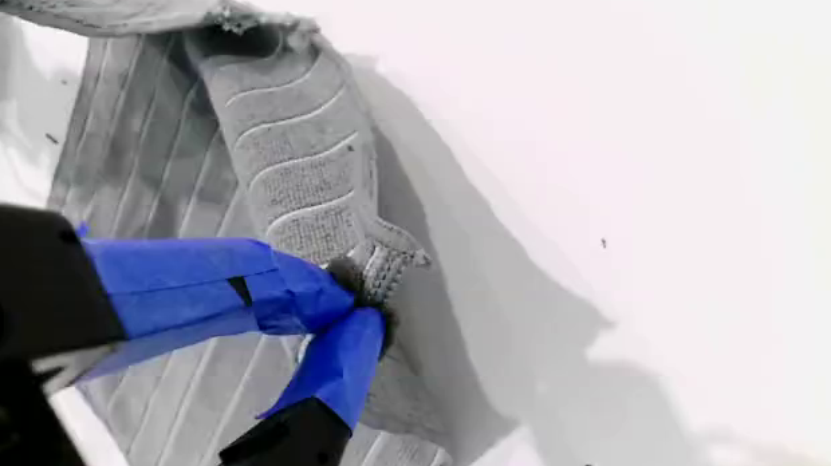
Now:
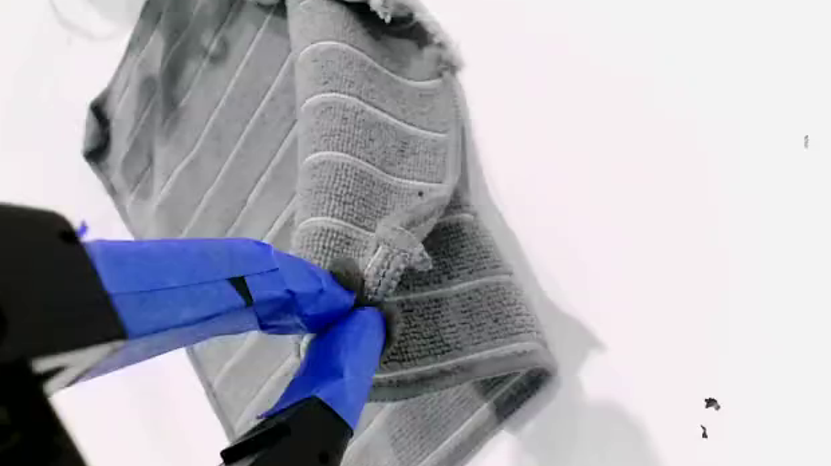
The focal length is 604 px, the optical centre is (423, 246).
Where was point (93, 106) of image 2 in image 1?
hidden
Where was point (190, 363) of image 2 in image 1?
out of view
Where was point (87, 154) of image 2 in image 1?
hidden
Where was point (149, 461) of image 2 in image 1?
out of view
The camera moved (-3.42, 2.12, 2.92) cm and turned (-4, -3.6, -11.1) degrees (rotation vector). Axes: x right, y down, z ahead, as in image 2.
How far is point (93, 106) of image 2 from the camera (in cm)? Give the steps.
In image 1: hidden, so can't triangulate
Depth by eye ≈ 36.5 cm
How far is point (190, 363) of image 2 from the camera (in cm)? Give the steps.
In image 1: out of view, so can't triangulate
Depth by eye ≈ 31.0 cm
